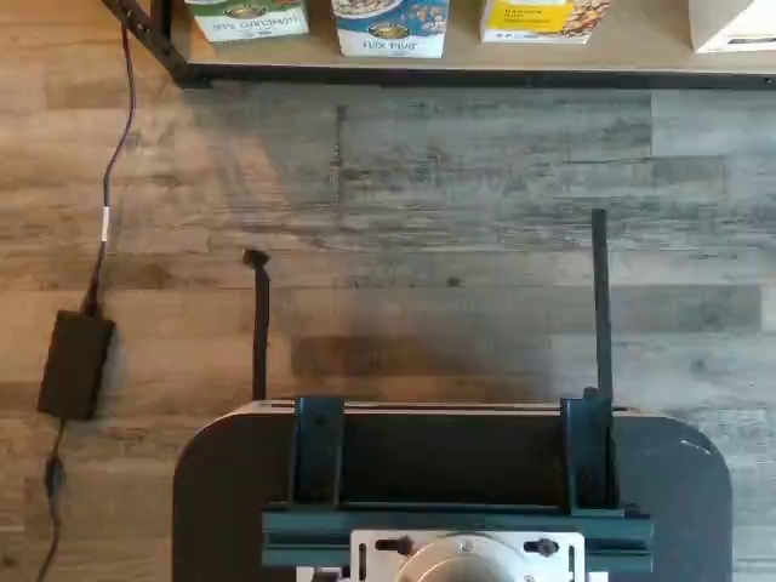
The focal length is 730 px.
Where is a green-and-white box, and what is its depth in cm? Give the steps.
Position in the image: (222, 18)
Endpoints: (197, 21), (307, 21)
Span in pixels = 307 - 197 = 110 px
Actual span ≈ 12.7 cm
Distance = focal length × actual span / span in pixels = 730 × 12.7 / 110 = 84.3 cm
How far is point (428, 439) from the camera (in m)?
0.664
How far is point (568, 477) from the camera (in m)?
0.617
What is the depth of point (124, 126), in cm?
100.2
